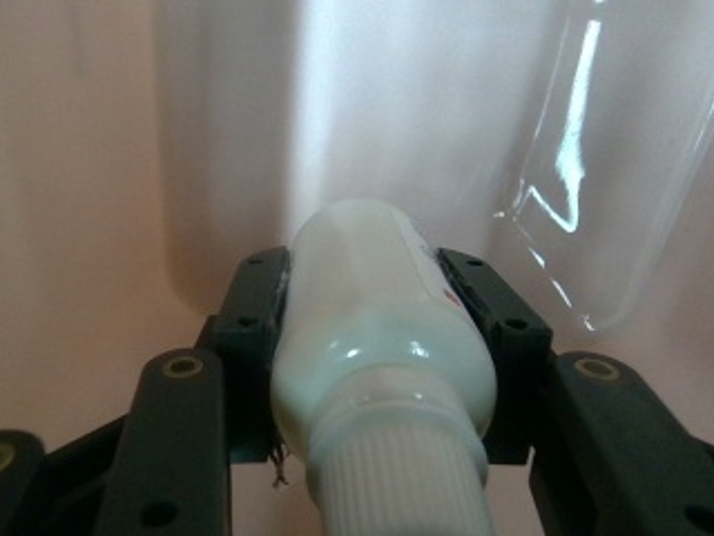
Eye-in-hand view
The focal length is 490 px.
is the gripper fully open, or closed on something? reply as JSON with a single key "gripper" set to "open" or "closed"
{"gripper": "closed"}
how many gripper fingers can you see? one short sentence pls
There are two gripper fingers.
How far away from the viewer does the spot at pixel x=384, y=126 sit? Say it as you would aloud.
Thirteen centimetres
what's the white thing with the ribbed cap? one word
Bottle
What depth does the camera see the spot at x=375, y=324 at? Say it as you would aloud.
Seven centimetres
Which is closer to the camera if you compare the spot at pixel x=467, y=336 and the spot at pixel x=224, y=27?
The spot at pixel x=467, y=336
